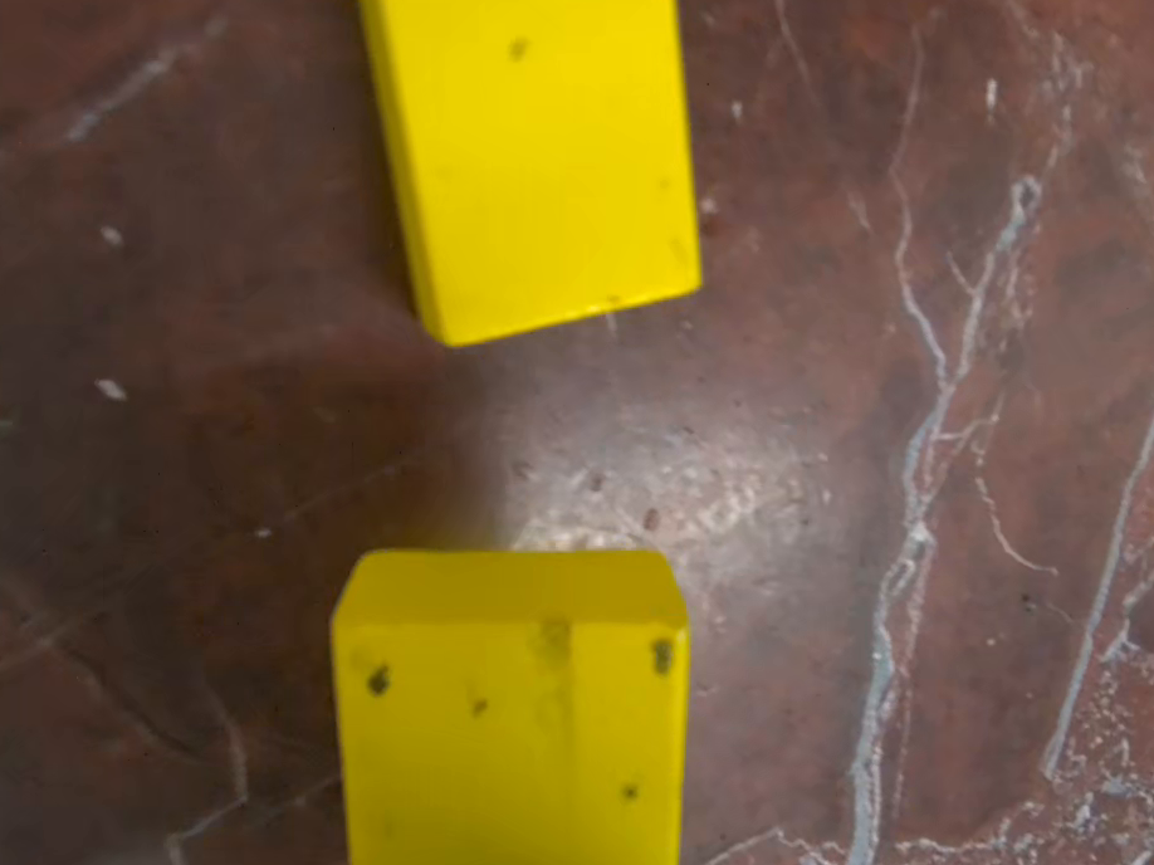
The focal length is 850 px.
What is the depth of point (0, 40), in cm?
8.3
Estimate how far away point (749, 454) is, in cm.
11.7
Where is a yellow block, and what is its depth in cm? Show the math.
Pixel: (504, 660)
Endpoints: (351, 862), (676, 862)
Apparent size = 676 - 351 = 325 px
Physical size: about 2.9 cm
Distance = focal length * physical size / apparent size = 850 * 2.9 / 325 = 7.6 cm
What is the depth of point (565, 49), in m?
0.08
